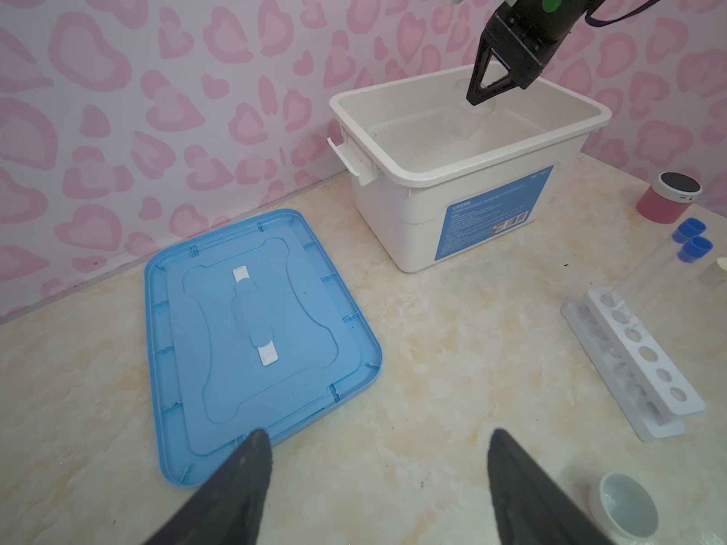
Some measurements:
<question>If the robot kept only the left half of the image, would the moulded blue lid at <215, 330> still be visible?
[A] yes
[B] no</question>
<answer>[A]</answer>
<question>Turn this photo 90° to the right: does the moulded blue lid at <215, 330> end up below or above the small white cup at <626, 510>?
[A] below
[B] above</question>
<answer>[B]</answer>
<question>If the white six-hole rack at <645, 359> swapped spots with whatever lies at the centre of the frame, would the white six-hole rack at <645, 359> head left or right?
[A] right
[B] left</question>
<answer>[B]</answer>
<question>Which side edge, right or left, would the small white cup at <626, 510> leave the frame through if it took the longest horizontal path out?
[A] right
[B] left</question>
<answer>[B]</answer>
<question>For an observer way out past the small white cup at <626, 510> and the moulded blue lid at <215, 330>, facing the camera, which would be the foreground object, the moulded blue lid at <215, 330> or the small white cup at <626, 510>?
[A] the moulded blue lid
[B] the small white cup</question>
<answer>[A]</answer>
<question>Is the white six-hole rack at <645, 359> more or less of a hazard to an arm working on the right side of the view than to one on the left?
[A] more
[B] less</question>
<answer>[A]</answer>
